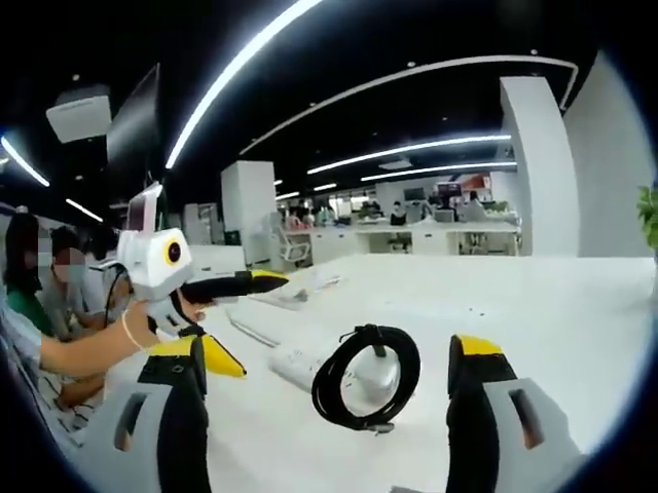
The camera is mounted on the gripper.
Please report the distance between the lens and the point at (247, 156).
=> I'd say 475.5 centimeters.
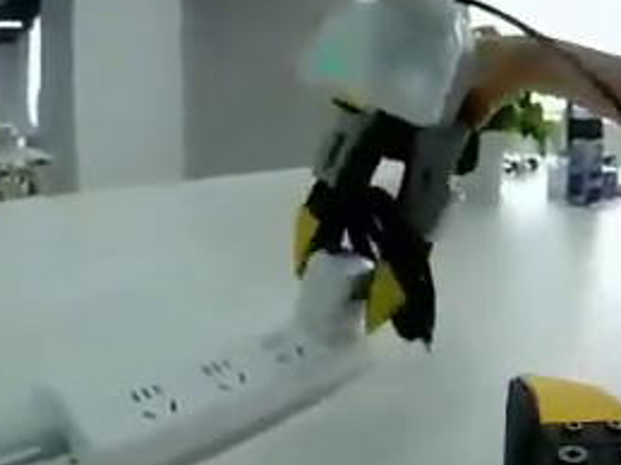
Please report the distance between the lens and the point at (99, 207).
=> I'd say 85.7 centimeters.
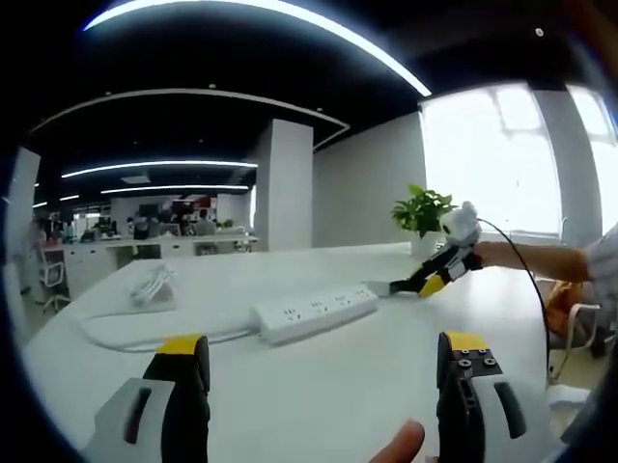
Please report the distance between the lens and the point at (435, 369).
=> I'd say 15.7 centimeters.
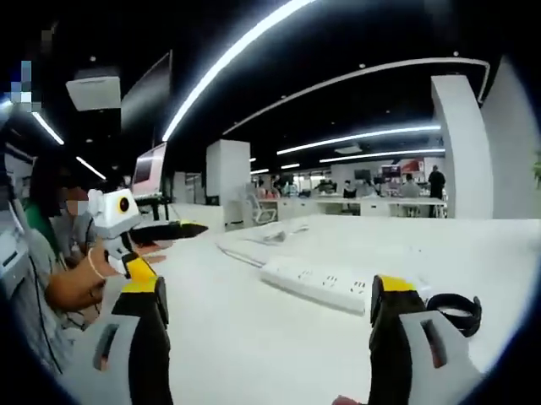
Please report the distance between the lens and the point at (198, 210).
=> I'd say 211.1 centimeters.
